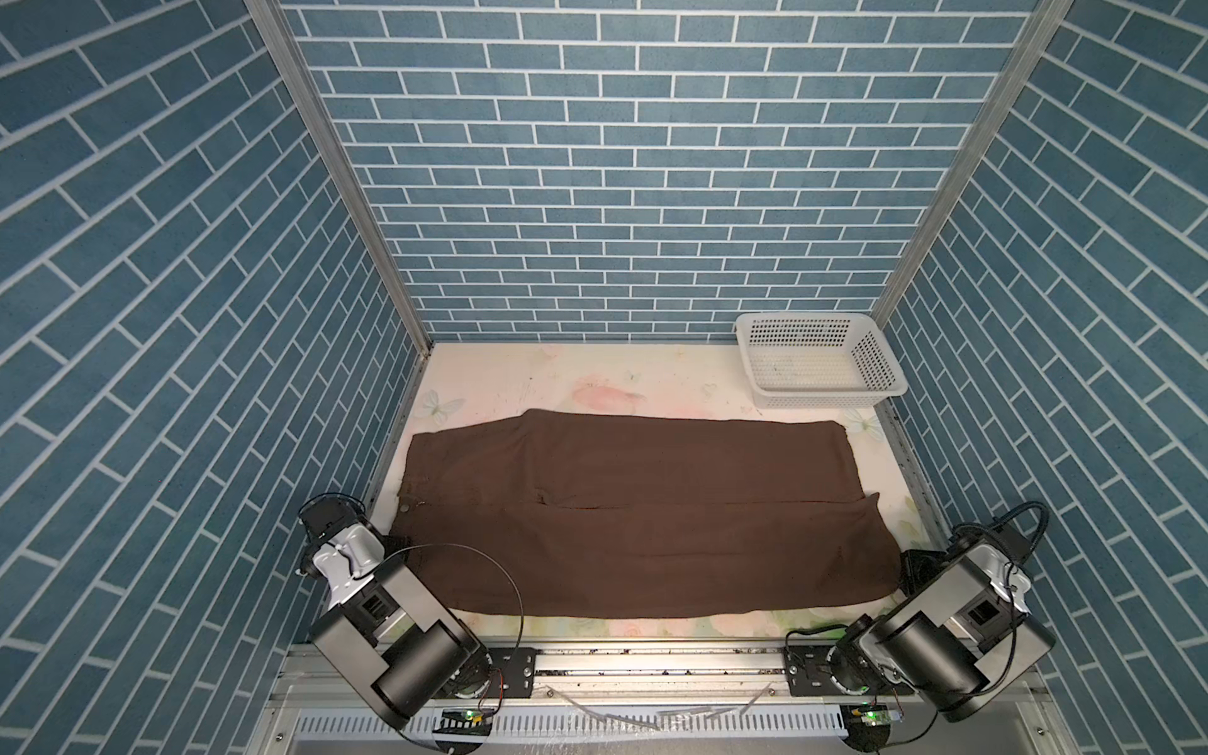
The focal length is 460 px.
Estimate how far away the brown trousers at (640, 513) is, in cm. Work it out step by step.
Real size ≈ 95.4 cm
Endpoints: (402, 513), (879, 513)
Size in the image = 879 - 402 = 477 px
Depth = focal length * real size / size in the image = 460 * 95.4 / 477 = 92.0 cm
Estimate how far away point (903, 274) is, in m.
1.082
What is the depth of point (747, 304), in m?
1.175
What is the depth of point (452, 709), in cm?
73.8
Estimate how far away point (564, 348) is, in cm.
122.5
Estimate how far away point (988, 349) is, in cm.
84.6
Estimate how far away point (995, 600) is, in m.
0.457
